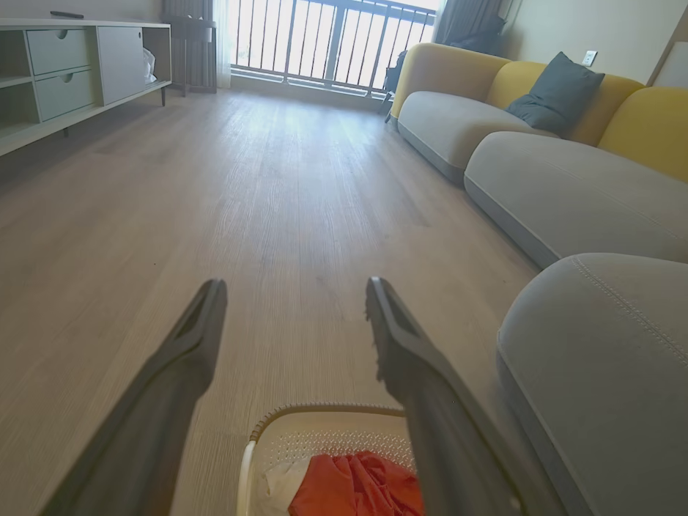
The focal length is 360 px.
<question>which is deeper pixel 246,67 or pixel 69,240
Return JSON.</question>
<answer>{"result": "pixel 246,67"}</answer>
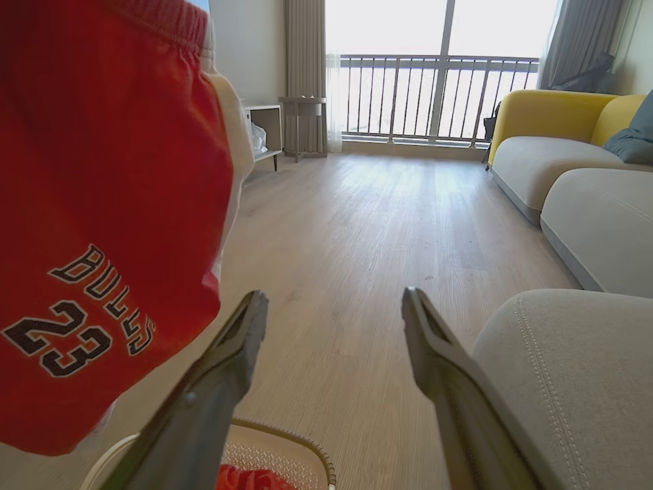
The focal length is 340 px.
<question>which is deeper pixel 470,32 or pixel 528,250
Return JSON.</question>
<answer>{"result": "pixel 470,32"}</answer>
